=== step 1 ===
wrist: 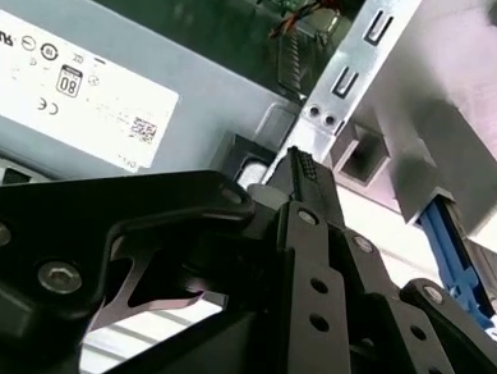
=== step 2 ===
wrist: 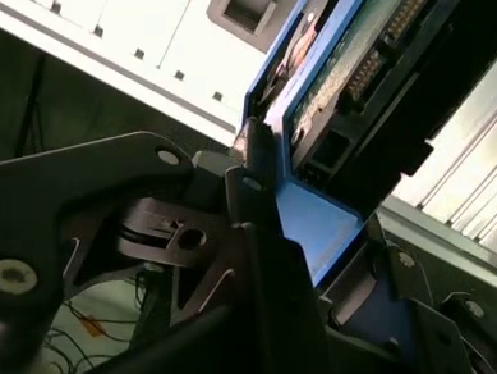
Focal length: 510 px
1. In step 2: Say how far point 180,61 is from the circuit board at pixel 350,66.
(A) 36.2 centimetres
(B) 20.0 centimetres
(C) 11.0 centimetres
(A) 36.2 centimetres
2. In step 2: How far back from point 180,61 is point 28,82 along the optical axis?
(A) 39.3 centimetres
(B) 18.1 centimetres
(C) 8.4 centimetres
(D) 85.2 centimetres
(D) 85.2 centimetres
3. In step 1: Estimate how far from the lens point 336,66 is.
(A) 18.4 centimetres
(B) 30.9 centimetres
(A) 18.4 centimetres
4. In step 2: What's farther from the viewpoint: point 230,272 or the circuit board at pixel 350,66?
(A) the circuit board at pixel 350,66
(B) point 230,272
(A) the circuit board at pixel 350,66
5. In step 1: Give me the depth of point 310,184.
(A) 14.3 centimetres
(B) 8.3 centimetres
(A) 14.3 centimetres
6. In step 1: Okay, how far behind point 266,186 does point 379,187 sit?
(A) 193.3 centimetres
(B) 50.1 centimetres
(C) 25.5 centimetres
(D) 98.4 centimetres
(C) 25.5 centimetres
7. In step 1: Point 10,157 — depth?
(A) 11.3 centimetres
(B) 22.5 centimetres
(B) 22.5 centimetres
